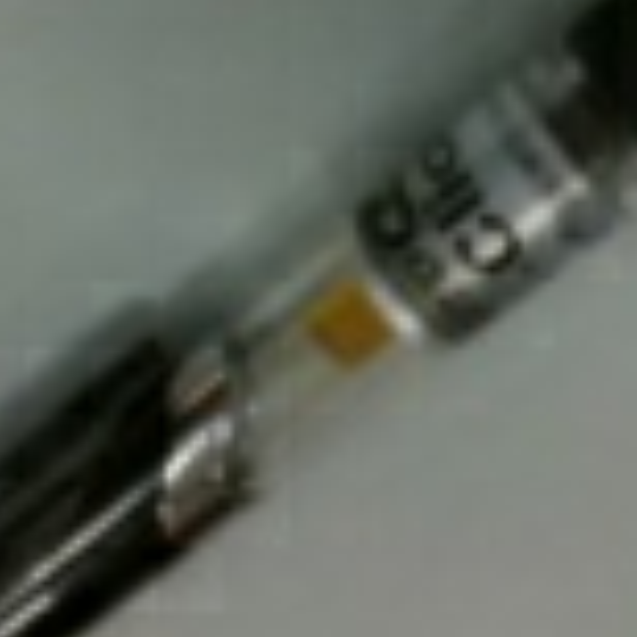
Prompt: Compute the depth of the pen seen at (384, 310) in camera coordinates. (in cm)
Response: I'd estimate 8.1 cm.

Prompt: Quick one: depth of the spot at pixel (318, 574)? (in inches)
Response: It's about 4.2 in away.

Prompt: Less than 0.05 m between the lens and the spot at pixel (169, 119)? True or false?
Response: False.

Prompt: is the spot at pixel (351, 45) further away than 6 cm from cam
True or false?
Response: True.

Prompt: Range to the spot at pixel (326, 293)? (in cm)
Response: I'd say 8.4 cm.

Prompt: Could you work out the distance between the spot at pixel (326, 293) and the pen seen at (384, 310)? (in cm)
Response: I get 0.5 cm.

